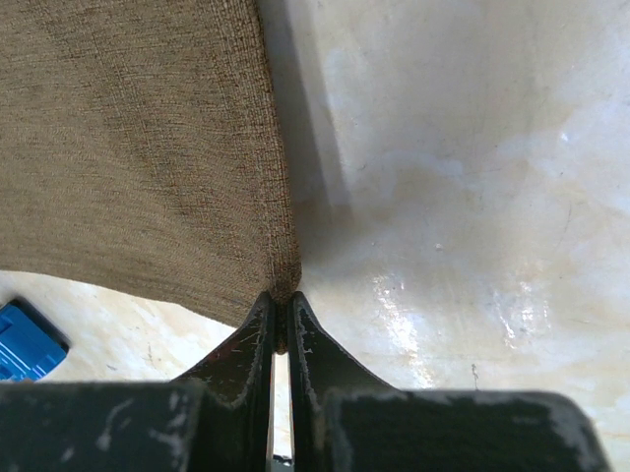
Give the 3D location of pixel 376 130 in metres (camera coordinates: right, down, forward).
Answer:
(0.016, -0.027, 0.111)

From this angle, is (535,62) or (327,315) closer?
(535,62)

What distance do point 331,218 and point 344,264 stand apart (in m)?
0.02

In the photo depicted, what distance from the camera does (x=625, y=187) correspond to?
0.10 meters

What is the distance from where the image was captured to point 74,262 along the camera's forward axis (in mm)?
209

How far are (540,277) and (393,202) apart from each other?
0.148 ft

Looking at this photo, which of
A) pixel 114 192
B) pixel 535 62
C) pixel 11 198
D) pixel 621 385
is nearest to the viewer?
pixel 535 62

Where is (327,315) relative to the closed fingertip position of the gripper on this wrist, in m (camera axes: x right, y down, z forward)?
(0.015, 0.009, 0.018)

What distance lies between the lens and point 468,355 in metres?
0.15

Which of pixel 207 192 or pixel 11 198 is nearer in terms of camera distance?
pixel 207 192

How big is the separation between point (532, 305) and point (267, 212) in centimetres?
8.3

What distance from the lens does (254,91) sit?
11.2 cm

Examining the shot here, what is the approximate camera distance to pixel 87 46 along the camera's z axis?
4.96 inches

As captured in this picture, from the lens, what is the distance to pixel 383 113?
0.11m

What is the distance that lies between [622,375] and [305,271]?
4.03 inches

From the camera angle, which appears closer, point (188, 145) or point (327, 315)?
point (188, 145)

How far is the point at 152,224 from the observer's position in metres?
0.16

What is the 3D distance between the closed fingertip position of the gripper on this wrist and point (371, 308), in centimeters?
3.2

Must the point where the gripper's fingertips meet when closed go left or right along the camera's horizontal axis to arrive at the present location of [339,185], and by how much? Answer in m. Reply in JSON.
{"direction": "right", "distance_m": 0.018}

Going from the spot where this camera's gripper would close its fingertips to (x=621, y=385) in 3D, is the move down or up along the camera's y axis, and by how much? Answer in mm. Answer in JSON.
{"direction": "down", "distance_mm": 24}

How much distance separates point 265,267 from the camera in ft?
0.48

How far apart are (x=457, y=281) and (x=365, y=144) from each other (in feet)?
0.17

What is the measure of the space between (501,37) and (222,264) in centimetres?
11.3

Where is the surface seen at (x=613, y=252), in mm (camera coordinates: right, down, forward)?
(73, 4, 106)

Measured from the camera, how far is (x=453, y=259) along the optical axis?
0.13 meters

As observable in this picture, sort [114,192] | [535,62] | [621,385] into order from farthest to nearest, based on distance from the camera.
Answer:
[114,192]
[621,385]
[535,62]

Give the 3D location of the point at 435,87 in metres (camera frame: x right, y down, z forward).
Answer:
(0.027, -0.034, 0.099)
